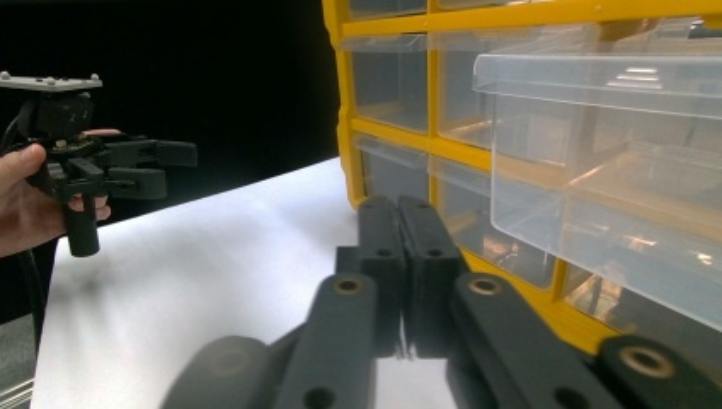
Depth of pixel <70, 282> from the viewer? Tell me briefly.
Somewhere near 38.2cm.
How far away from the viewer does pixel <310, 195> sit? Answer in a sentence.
The camera is 52.9cm from pixel <310, 195>.
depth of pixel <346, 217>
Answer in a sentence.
That's 45.8cm.
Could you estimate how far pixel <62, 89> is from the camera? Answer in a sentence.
It's about 30.2cm away.
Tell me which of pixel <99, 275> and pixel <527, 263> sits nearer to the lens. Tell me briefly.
Pixel <527, 263>, I think.
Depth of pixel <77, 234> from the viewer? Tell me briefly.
Maybe 34.9cm.
